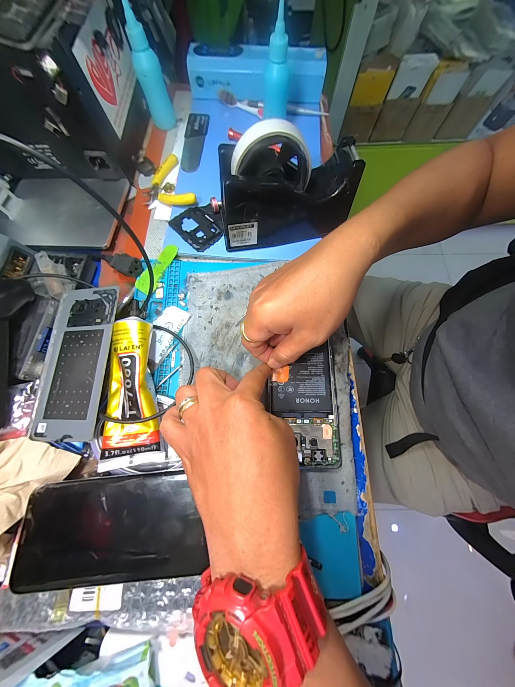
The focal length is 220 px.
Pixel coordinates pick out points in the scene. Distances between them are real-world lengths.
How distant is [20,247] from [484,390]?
58.7cm

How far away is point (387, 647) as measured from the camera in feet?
0.628

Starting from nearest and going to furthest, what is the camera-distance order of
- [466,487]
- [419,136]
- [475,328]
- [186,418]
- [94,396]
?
[186,418] → [94,396] → [475,328] → [466,487] → [419,136]

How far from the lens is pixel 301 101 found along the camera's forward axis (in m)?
0.357

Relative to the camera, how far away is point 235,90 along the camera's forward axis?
0.347 m

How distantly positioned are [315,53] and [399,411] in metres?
0.640

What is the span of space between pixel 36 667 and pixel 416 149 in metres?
1.441

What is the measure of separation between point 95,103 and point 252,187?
0.218 meters

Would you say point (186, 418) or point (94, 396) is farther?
point (94, 396)

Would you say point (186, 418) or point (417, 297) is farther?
point (417, 297)

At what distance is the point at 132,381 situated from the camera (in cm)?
21.5

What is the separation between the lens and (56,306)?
9.58 inches

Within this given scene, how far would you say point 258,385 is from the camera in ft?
0.614

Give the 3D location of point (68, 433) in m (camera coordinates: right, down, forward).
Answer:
(-0.177, 0.084, 0.206)

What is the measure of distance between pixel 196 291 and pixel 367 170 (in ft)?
3.507

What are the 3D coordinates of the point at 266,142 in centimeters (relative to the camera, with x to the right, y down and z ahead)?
(0.9, -18.3, 20.0)

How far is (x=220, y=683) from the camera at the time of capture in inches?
4.05

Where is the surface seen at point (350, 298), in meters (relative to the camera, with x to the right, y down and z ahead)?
(0.075, -0.037, 0.178)

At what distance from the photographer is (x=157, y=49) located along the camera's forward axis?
1.597ft

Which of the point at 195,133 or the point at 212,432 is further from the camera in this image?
the point at 195,133

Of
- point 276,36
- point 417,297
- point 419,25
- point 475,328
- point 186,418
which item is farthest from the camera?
point 419,25

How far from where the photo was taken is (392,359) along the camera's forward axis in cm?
53.5

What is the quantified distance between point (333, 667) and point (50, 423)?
0.272 meters
